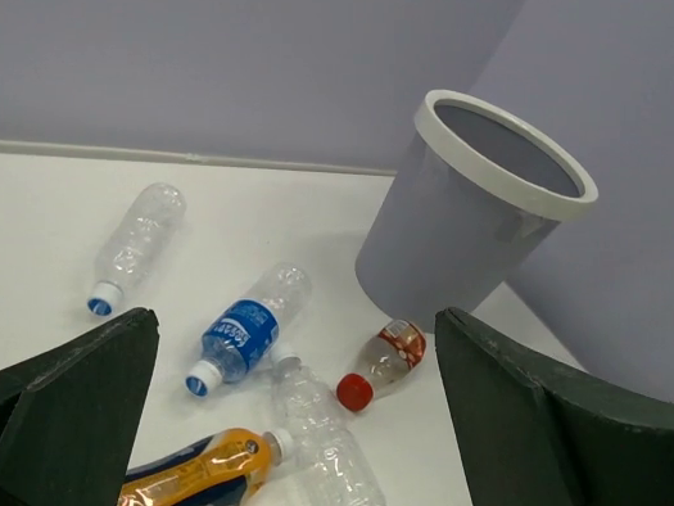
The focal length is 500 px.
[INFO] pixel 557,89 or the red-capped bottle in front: The red-capped bottle
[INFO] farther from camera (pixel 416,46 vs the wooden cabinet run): Not in view
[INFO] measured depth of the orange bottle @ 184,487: 37.8 centimetres
